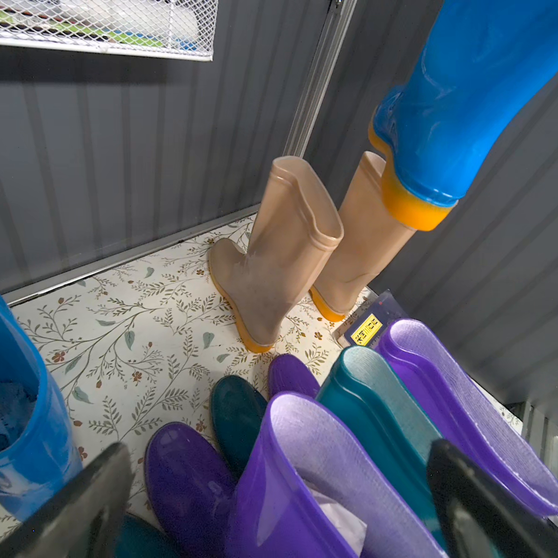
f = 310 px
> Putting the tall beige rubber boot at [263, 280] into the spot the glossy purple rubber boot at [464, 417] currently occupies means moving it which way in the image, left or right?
Right.
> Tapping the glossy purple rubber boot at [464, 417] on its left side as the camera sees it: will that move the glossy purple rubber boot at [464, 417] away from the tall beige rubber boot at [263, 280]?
Yes.
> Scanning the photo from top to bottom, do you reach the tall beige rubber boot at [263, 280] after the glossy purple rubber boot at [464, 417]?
No.
